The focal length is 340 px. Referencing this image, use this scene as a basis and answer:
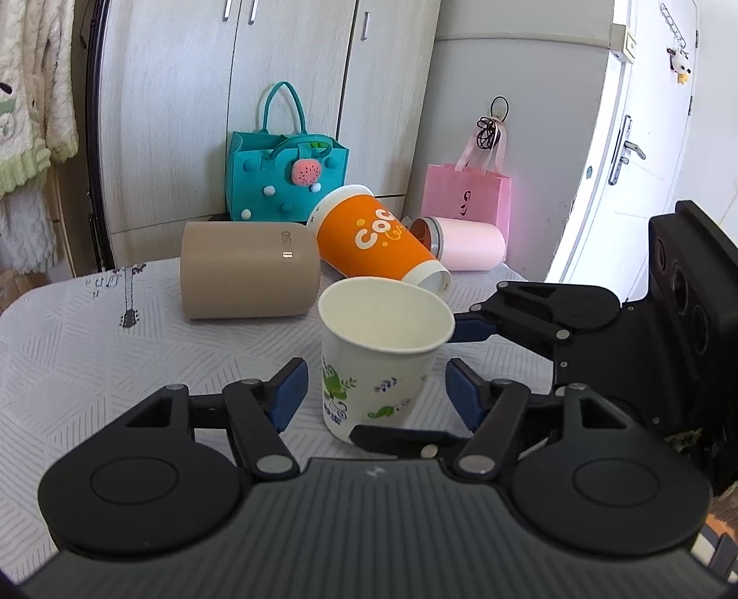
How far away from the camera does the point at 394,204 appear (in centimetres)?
133.2

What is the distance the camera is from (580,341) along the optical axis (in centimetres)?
14.8

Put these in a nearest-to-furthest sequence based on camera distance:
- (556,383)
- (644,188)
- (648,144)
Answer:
(556,383), (648,144), (644,188)

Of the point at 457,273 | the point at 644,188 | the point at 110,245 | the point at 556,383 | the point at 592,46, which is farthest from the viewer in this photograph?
the point at 644,188

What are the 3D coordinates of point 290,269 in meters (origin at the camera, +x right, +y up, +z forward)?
(-0.059, 0.010, 0.243)

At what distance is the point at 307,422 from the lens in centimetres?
19.4

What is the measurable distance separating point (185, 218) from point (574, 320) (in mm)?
959

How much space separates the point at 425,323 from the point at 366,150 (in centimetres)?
105.7

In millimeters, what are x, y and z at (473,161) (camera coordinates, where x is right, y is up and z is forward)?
(315, 379, 995)

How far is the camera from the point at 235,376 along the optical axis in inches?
8.40

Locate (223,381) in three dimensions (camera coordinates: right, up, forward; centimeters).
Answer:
(-9.9, -6.5, 20.7)

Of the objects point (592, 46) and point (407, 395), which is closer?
point (407, 395)

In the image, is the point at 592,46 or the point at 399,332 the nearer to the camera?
the point at 399,332

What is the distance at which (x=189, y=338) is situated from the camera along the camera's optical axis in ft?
0.762

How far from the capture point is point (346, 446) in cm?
18.4

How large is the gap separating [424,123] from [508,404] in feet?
4.307

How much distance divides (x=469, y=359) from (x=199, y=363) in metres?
0.209

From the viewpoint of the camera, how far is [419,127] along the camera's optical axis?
4.067 feet

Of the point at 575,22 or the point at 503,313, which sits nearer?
the point at 503,313

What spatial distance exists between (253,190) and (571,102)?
33.48 inches

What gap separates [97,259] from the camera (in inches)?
36.58

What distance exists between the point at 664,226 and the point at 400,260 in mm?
202

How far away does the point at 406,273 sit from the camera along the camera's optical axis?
0.900 feet
